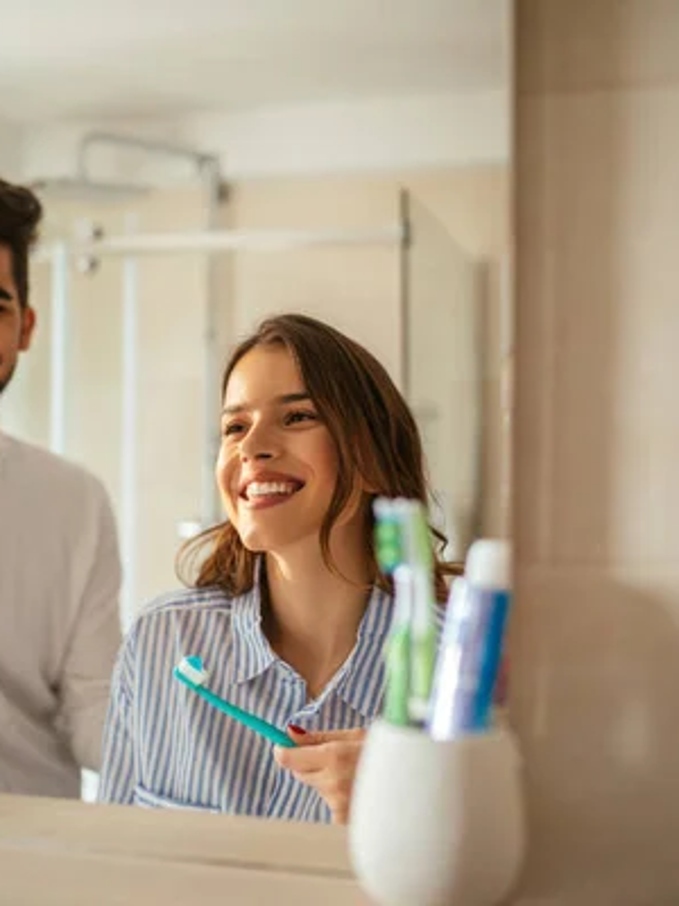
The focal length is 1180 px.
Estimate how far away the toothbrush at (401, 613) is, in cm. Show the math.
Edges: (391, 499), (401, 725)
Physical size parallel to the image plane ≈ 13.1 cm
Apparent size = √((401 − 391)² + (725 − 499)²) = 226 px
Distance from the camera = focal length × physical size / apparent size = 1180 × 13.1 / 226 = 68.4 cm
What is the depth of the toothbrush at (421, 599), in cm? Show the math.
Edges: (418, 503), (427, 720)
Physical size parallel to the image plane ≈ 12.4 cm
Apparent size = √((427 − 418)² + (720 − 503)²) = 217 px
Distance from the camera = focal length × physical size / apparent size = 1180 × 12.4 / 217 = 67.4 cm
